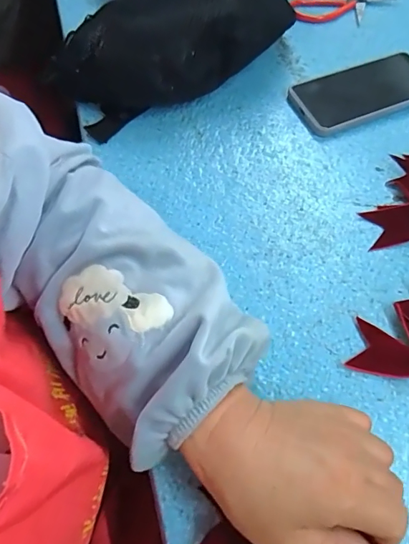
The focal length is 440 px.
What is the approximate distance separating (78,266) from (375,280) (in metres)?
0.230

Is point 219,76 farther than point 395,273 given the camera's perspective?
Yes

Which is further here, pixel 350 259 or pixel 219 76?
pixel 219 76

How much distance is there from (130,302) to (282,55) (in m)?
0.378

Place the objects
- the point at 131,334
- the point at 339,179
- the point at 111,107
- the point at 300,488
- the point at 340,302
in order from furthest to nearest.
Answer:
the point at 111,107, the point at 339,179, the point at 340,302, the point at 131,334, the point at 300,488

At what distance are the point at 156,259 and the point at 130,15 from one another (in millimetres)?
265

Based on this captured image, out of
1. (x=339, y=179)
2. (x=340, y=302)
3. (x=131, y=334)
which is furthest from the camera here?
(x=339, y=179)

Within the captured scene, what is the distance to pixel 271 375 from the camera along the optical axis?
32.8cm

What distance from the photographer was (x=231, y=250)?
0.380 m

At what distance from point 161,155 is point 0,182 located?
7.29 inches

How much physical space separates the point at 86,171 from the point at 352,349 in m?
0.234

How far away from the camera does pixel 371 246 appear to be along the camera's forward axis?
1.208 ft

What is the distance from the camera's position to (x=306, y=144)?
0.427 m

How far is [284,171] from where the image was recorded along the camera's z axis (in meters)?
0.415

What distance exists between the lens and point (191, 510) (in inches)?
11.60

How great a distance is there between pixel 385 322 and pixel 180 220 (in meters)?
0.194

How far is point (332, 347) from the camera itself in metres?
0.333

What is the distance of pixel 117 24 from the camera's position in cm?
41.8

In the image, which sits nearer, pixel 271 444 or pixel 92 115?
pixel 271 444

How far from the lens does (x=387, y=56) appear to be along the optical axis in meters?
0.472

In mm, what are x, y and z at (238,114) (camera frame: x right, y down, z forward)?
(38, -169, 453)

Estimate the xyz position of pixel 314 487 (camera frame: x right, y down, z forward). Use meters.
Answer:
(0.059, 0.110, 0.233)

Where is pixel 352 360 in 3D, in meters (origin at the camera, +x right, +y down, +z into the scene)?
(0.112, 0.065, 0.323)
